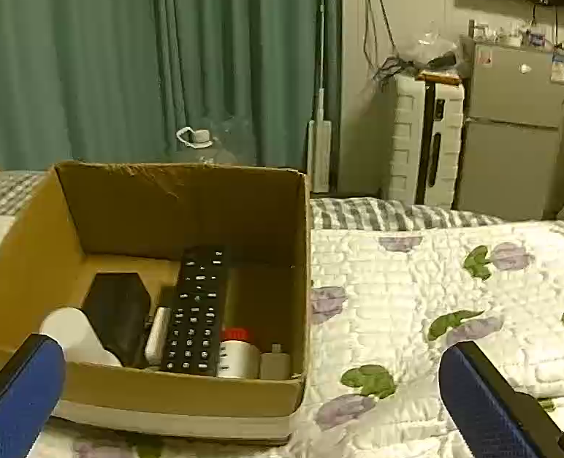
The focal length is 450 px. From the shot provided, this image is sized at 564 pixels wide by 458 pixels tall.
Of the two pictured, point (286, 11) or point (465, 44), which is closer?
point (465, 44)

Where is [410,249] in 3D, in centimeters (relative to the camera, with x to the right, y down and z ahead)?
(12.9, 2.1, 44.0)

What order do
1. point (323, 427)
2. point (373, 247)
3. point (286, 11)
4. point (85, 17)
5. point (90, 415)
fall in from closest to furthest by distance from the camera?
point (90, 415)
point (323, 427)
point (373, 247)
point (85, 17)
point (286, 11)

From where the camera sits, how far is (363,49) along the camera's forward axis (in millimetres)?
1909

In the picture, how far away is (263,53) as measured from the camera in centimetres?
203.5

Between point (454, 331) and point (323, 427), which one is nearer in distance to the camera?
point (323, 427)

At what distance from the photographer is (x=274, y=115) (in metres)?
2.17

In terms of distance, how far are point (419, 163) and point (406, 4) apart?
0.74 meters

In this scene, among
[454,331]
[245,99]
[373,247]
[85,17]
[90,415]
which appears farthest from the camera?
[245,99]

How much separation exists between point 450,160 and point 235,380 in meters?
1.59

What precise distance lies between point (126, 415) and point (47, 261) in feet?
0.53

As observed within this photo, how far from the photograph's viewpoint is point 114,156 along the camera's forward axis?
6.096 ft

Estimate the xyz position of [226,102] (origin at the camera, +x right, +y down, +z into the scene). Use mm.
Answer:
(-275, -637, 2207)

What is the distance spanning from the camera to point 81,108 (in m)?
1.58

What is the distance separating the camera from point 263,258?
42.0cm

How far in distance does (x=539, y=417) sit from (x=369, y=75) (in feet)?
6.73

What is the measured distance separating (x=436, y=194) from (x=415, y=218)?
51.33 inches

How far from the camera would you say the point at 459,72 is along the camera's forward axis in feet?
5.00

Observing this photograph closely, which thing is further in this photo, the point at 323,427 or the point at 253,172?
the point at 253,172

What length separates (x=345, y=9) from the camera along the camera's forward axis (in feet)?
6.06

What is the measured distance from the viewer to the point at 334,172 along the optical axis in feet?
7.31

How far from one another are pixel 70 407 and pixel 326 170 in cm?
204.2

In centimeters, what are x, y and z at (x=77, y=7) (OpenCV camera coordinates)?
(-76.3, -83.1, 142.4)
